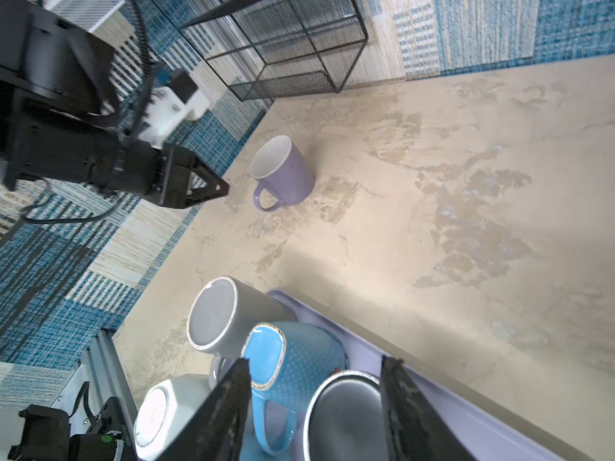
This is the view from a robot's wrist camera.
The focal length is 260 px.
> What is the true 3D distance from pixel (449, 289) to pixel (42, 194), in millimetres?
732 mm
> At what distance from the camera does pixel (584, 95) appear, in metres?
0.294 m
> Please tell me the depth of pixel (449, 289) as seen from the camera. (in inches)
10.9 in
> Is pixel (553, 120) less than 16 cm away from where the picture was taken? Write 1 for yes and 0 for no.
0
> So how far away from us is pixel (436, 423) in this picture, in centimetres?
6.4 cm
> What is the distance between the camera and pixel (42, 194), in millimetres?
528 mm
